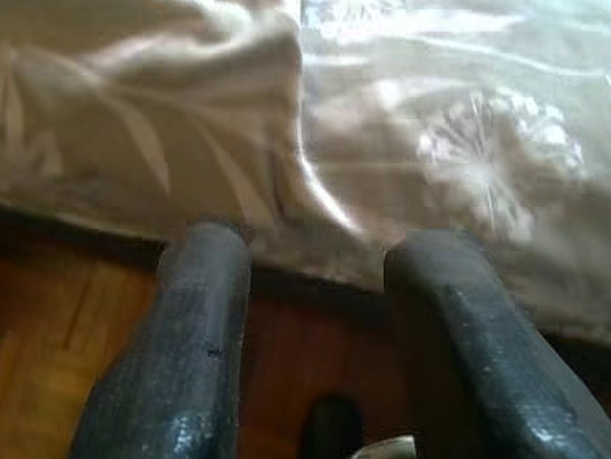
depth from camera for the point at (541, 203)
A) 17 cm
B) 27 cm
B
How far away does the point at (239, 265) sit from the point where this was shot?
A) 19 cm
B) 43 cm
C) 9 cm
C
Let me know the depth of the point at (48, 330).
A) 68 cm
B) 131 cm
A
